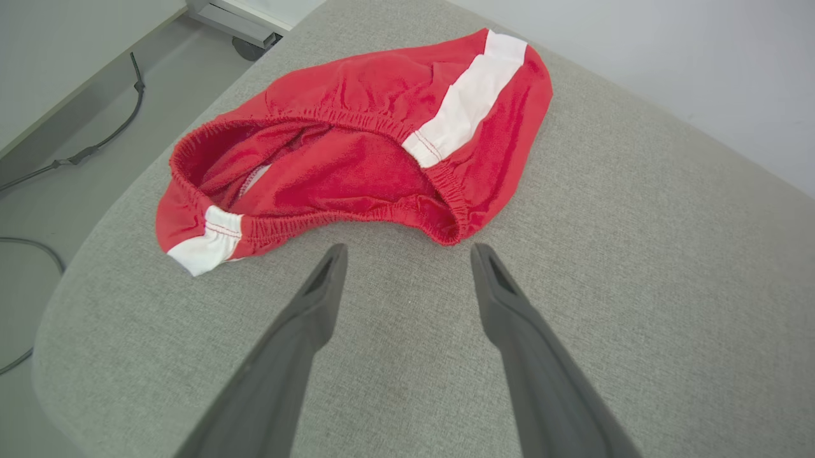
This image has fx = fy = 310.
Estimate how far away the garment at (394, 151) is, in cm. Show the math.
Actual size ≈ 26.9 cm
Opposite edges: (160, 200), (541, 121)
Apparent size = √((541 - 160)² + (200 - 121)²) = 389 px
Depth = focal length · actual size / apparent size = 310 · 26.9 / 389 = 21.4 cm
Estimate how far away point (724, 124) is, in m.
0.459
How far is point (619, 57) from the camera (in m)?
0.448
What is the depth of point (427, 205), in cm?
20.2
